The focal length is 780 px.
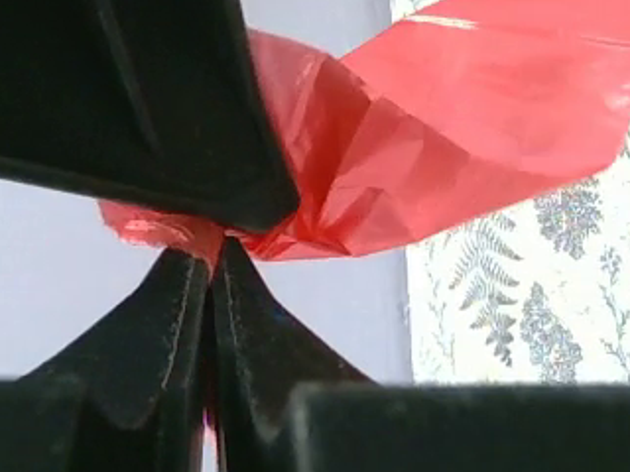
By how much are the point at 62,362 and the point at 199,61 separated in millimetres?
68

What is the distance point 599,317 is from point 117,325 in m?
0.43

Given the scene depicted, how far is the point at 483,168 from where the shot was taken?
159 millimetres

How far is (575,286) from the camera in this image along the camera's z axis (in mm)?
495

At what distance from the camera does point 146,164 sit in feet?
0.44

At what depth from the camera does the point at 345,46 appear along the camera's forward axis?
0.68m

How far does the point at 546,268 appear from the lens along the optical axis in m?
0.52

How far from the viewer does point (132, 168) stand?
5.26 inches

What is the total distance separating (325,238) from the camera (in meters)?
0.17

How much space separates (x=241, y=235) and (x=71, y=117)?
46 mm

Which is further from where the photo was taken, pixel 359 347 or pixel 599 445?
pixel 359 347

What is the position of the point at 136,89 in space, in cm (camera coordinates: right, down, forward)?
(-3.0, -2.5, 12.7)

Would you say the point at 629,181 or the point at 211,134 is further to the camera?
the point at 629,181

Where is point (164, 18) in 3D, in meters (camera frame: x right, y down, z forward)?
(-0.025, -0.037, 0.126)

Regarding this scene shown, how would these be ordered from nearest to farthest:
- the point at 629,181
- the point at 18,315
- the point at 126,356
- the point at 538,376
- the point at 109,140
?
1. the point at 126,356
2. the point at 109,140
3. the point at 629,181
4. the point at 538,376
5. the point at 18,315

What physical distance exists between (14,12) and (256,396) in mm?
72

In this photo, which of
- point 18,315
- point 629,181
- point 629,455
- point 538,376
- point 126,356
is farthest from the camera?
point 18,315

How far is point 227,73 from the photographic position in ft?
0.46

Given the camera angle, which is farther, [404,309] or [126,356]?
[404,309]

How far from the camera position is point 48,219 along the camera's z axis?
0.61 m

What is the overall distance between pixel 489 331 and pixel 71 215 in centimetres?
33.4

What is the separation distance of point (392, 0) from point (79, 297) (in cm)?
36.7

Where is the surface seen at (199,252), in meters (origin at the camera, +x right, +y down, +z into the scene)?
(-0.021, 0.003, 0.141)
